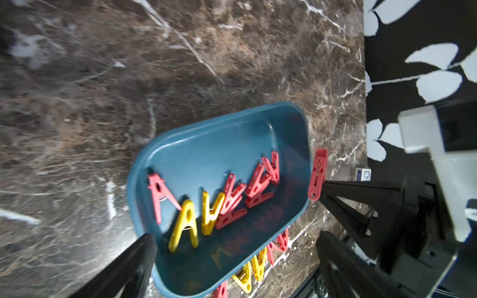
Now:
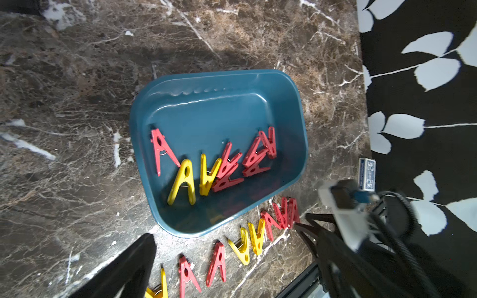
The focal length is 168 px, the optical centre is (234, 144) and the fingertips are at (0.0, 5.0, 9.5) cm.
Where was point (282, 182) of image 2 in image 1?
[287, 214]
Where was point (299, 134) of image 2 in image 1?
[304, 160]
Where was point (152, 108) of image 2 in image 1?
[151, 153]
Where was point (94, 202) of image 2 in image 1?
[88, 260]
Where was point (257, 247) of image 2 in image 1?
[258, 274]
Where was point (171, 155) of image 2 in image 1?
[171, 199]
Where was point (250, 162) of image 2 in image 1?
[253, 192]
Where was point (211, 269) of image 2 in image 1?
out of view
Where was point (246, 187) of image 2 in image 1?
[249, 220]
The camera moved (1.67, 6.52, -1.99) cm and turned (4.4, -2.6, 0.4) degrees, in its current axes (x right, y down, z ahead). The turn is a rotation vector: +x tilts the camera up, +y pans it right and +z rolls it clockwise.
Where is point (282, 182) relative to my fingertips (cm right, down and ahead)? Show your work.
Match in image 1: (287, 214)
Lens distortion: small
Without the rotation = (287, 214) rotated by (-4.4, 2.6, -0.4) degrees = (298, 231)
Parallax in y = 231 − 182 = 49 px
Pixels from centre = 231 − 144 = 87 px
Depth = (focal length × move down − pixels from centre × move ahead) ÷ parallax = (168 × 6.52 − 87 × (-1.99)) ÷ 49 = (1095.36 − (-173.13)) ÷ 49 = 1268.49 ÷ 49 = 25.9 cm
Right of the camera ≈ 7.4 cm
Down from the camera ≈ 5.5 cm
Offset = (right, down, depth) − fingertips = (7.4, 5.5, 25.9) − (0.0, 5.0, 9.5) = (7.4, 0.5, 16.4) cm
Between the fingers? no
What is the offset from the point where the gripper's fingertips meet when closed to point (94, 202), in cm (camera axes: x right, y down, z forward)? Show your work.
Match in image 1: (88, 260)
Lens distortion: small
Without the rotation = (88, 260) rotated by (-4.4, 2.6, -0.4) degrees = (94, 276)
Parallax in y = 276 − 202 = 74 px
Pixels from centre = 276 − 144 = 132 px
Depth = (focal length × move down − pixels from centre × move ahead) ÷ parallax = (168 × 6.52 − 132 × (-1.99)) ÷ 74 = (1095.36 − (-262.68)) ÷ 74 = 1358.04 ÷ 74 = 18.4 cm
Right of the camera ≈ -15.4 cm
Down from the camera ≈ 5.9 cm
Offset = (right, down, depth) − fingertips = (-15.4, 5.9, 18.4) − (0.0, 5.0, 9.5) = (-15.4, 0.9, 8.9) cm
Between the fingers? no
